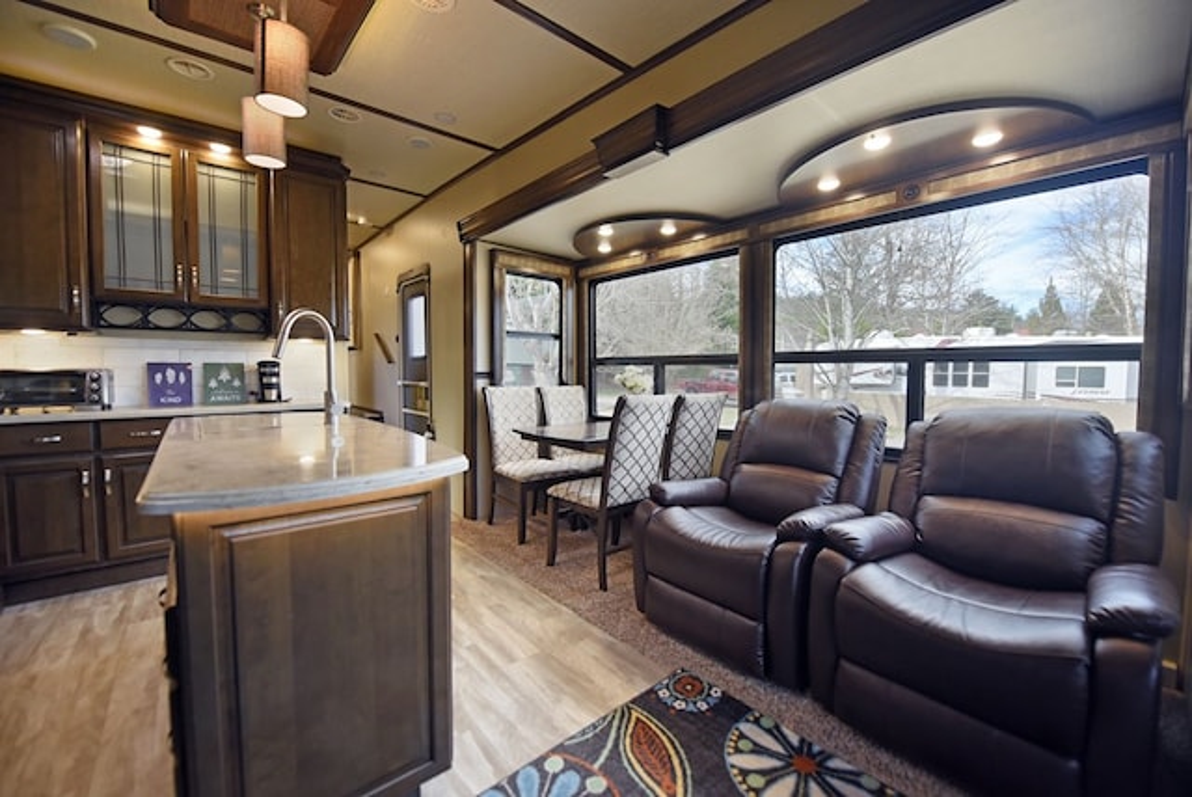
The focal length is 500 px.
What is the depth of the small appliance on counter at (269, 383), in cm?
352.0
